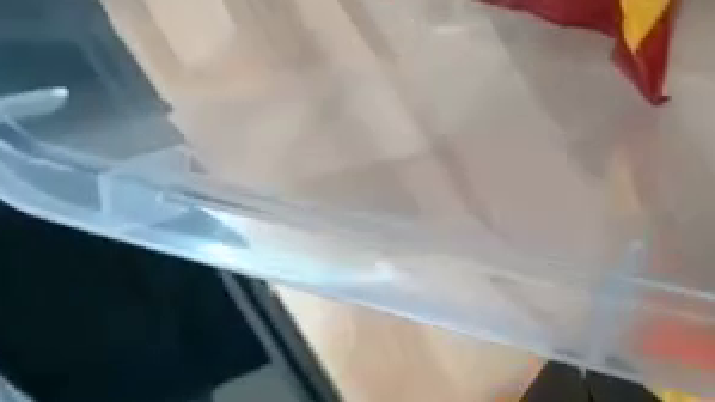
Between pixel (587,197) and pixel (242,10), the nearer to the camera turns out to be pixel (587,197).
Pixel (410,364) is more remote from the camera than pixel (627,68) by 4 in.
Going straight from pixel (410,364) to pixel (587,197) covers 4 in.
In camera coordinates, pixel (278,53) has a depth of 12 in.
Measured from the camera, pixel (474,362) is 11 in away.
